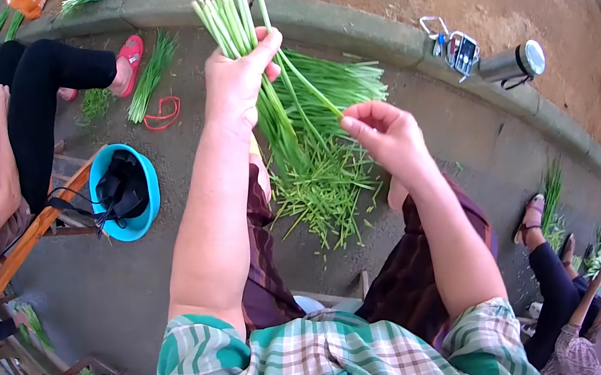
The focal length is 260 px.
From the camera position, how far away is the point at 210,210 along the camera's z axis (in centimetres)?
25.2

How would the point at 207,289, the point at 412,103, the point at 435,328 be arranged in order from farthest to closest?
the point at 412,103 > the point at 435,328 > the point at 207,289

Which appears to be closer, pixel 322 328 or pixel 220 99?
pixel 220 99

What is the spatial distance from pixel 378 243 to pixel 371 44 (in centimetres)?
61.1

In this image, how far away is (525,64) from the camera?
0.41m

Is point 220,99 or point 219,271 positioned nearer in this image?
point 220,99

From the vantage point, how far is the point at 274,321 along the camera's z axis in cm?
37.6

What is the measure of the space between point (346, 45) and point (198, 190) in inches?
25.36

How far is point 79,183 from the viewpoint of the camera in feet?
2.23

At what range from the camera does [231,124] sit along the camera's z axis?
0.24 metres

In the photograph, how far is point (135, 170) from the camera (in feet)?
2.41

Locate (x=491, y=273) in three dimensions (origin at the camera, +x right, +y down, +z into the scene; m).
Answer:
(0.238, 0.111, 0.252)

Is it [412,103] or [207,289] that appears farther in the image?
[412,103]

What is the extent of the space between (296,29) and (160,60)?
0.50 metres

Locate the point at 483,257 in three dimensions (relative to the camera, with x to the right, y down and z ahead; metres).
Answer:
(0.223, 0.089, 0.257)

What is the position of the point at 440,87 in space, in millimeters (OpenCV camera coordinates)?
(483, -333, 758)

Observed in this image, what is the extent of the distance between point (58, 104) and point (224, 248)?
126.2cm

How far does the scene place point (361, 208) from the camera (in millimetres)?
801

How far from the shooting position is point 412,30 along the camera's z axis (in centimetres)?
60.2

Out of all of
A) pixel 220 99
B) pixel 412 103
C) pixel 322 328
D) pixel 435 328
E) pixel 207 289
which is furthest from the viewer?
pixel 412 103

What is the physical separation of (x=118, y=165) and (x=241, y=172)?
709 millimetres

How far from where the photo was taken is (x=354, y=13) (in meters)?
0.60

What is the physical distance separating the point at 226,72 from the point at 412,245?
0.41 metres
